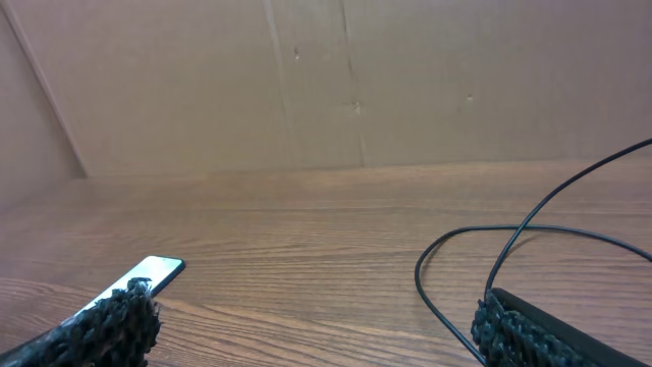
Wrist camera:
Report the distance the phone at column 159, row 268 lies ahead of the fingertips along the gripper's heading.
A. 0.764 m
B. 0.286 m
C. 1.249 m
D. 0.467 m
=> B
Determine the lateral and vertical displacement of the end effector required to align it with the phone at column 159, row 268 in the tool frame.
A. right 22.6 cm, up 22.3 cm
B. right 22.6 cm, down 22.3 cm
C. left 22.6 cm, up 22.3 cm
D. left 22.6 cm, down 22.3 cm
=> D
